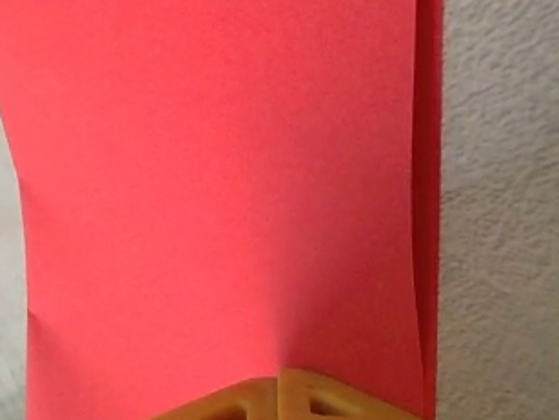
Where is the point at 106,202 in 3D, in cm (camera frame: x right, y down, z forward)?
(-2.8, -0.1, 11.5)

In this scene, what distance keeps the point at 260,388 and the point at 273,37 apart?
0.140 feet

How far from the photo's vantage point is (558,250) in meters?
0.055

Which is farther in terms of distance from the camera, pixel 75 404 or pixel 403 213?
pixel 75 404

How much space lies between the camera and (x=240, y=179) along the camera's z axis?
8.2cm

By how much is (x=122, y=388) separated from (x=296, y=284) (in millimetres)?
73

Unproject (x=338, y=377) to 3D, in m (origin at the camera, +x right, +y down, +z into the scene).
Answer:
(0.007, 0.019, 0.084)

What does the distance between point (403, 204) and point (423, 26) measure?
0.017 metres

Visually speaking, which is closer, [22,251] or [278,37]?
[278,37]

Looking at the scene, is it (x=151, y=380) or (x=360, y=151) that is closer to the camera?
(x=360, y=151)

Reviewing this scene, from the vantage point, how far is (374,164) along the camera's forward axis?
0.213ft

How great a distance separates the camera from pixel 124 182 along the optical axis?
0.107 meters

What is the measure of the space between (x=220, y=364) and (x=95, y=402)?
66 mm

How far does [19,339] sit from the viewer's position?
204 millimetres

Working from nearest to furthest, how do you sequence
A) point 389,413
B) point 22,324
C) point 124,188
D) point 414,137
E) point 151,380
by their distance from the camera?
point 414,137 → point 389,413 → point 124,188 → point 151,380 → point 22,324

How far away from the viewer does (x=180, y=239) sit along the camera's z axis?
100mm

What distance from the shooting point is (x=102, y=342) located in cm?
14.1

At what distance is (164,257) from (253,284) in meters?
0.022

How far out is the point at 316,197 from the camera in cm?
7.3

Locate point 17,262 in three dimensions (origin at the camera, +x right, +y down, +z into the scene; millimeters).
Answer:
(-64, 13, 176)

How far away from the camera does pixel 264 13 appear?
2.69 inches

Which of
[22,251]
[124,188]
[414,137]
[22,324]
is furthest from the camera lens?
[22,324]

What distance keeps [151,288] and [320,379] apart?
0.036 metres
